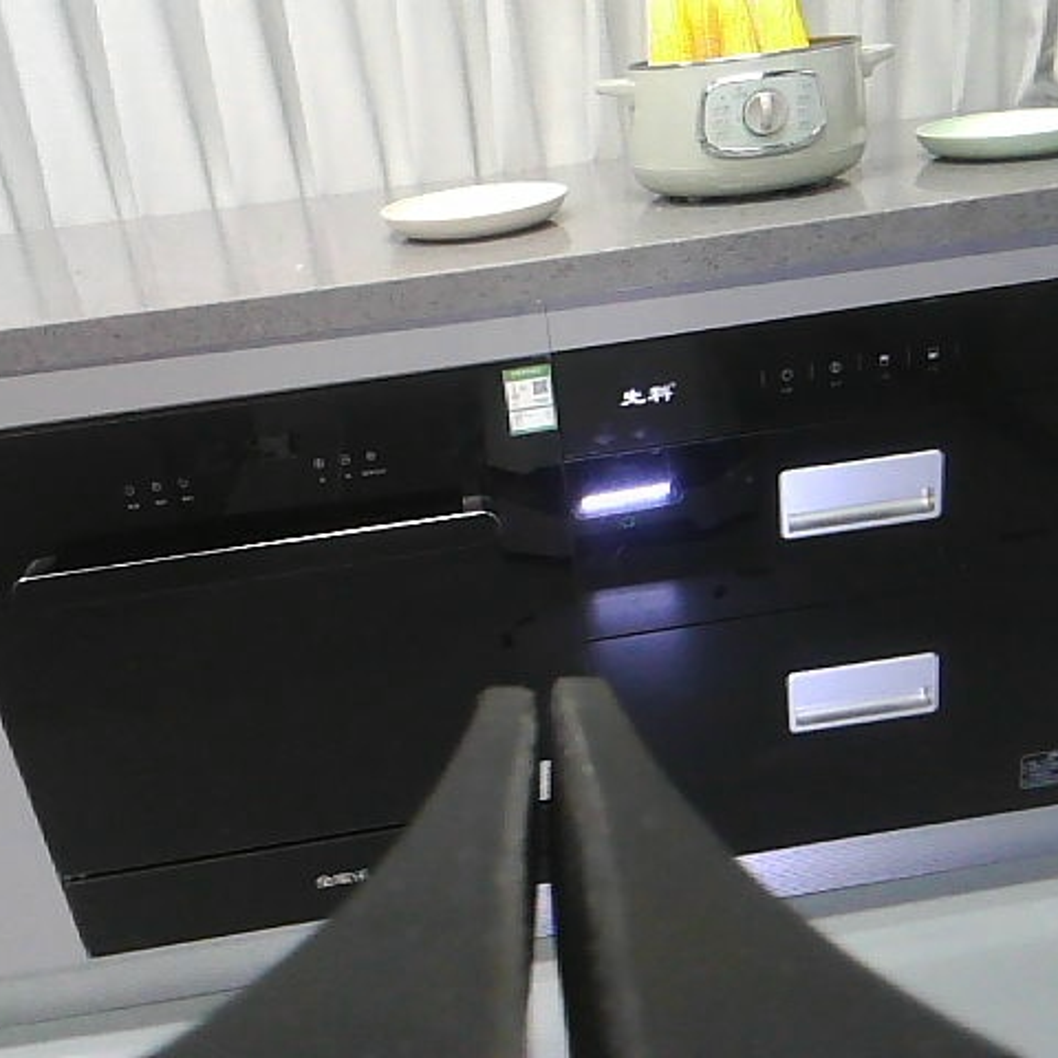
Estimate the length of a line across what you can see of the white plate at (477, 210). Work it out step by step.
Physical span ≈ 17.1 cm
Opposite edges: (387, 222), (560, 200)
Span in the image = √((560 − 387)² + (222 − 200)²) = 174 px
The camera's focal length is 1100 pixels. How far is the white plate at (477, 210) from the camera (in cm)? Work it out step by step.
Depth = focal length × physical span ÷ span in the image = 1100 × 17.1 ÷ 174 = 108.1 cm
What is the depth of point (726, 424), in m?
1.053
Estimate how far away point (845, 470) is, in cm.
108.5
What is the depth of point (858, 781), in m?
1.241
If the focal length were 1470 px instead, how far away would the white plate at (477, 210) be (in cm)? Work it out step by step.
Depth = focal length × physical span ÷ span in the image = 1470 × 17.1 ÷ 174 = 144.5 cm
